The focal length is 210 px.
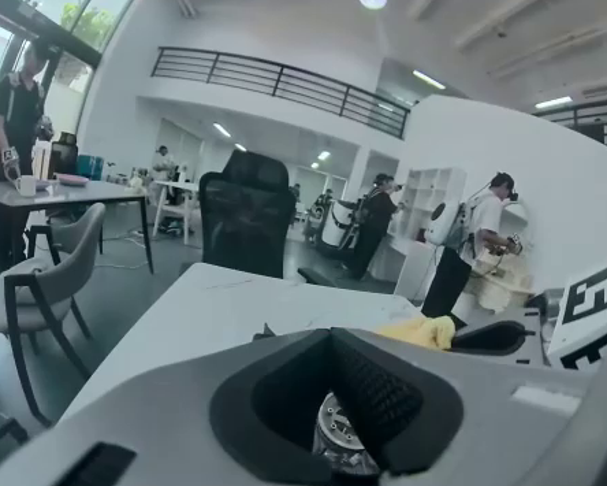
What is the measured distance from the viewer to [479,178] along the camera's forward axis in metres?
1.914

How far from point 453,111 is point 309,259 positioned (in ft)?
11.169

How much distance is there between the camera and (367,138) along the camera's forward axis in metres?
3.812

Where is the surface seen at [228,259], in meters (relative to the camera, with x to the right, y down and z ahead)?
(-0.368, 0.083, 1.013)

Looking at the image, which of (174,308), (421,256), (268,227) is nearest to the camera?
(174,308)

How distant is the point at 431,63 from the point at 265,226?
566.5cm

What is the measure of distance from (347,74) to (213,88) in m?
2.819

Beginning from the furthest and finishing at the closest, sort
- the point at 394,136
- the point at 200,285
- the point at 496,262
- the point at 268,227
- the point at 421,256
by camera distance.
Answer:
the point at 394,136 > the point at 421,256 > the point at 496,262 > the point at 268,227 > the point at 200,285

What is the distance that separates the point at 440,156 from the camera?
2647 mm

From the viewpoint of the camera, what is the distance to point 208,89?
344.8cm

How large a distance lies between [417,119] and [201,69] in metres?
4.713

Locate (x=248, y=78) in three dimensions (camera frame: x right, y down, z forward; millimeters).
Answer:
(-1234, -3324, 3500)

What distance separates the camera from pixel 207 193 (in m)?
0.917

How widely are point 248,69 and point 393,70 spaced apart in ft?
11.091

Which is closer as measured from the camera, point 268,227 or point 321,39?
point 268,227

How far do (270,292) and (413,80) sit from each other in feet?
19.559

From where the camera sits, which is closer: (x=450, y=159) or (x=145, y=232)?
(x=145, y=232)

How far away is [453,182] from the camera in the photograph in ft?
7.058

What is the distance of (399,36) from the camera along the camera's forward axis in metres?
3.144

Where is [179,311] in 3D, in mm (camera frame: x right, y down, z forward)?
(-243, 135, 377)

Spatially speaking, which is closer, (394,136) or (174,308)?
(174,308)

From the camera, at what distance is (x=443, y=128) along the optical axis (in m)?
2.613

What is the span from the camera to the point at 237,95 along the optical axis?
11.524ft
